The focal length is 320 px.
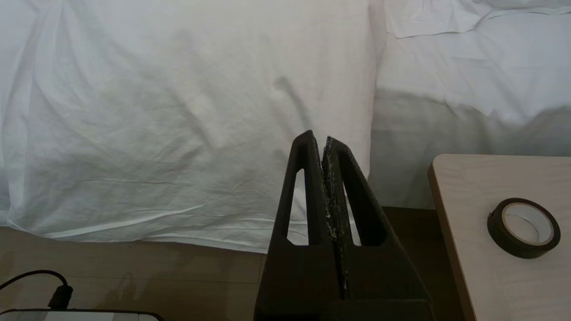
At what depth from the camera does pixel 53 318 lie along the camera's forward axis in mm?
513

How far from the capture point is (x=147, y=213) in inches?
15.23

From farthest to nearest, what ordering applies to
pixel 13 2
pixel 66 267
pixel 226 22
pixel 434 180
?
1. pixel 66 267
2. pixel 13 2
3. pixel 434 180
4. pixel 226 22

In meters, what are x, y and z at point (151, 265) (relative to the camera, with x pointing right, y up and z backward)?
(-0.321, -0.251, -0.790)

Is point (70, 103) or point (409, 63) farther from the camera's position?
point (409, 63)

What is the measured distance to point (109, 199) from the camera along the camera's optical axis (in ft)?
1.217

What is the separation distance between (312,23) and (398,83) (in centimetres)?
12.6

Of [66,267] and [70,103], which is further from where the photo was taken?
[66,267]

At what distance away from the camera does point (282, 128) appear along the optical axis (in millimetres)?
312

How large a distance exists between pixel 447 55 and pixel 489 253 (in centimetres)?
22.3

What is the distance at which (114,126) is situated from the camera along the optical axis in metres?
0.324

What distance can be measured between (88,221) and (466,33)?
0.502m

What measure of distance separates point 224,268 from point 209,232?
406 millimetres

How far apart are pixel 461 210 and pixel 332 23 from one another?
0.225 m

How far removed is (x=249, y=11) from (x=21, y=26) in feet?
0.907

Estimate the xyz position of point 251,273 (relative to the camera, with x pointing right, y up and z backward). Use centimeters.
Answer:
(-7.9, -26.9, -77.3)

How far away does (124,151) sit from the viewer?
13.11 inches

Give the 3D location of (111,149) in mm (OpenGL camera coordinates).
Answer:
(-174, 11, -332)

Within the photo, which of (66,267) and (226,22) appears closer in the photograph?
(226,22)

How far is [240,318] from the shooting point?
71.1 centimetres

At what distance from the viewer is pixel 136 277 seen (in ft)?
2.538

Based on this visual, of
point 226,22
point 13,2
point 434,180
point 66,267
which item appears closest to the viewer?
point 226,22

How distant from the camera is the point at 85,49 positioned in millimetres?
323
